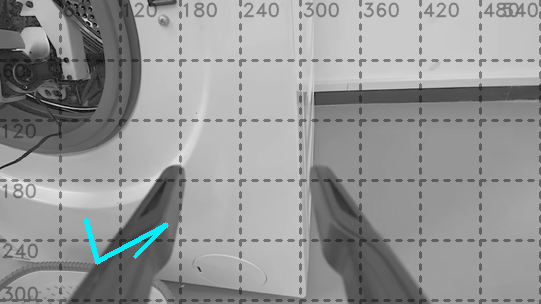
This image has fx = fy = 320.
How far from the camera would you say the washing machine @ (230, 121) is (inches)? 11.2 in
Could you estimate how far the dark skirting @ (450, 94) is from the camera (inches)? 34.4 in
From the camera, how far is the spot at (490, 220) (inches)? 24.2 in
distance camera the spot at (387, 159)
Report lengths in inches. 30.0 in
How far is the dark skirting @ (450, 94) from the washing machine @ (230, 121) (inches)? 31.0 in
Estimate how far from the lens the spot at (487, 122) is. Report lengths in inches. 32.4 in
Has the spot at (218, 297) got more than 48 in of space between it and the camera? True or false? False
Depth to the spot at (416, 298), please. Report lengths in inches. 2.7 in
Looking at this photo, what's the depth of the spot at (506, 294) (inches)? 20.1 in
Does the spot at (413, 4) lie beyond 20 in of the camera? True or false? True
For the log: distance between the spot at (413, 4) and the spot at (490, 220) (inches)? 19.4 in
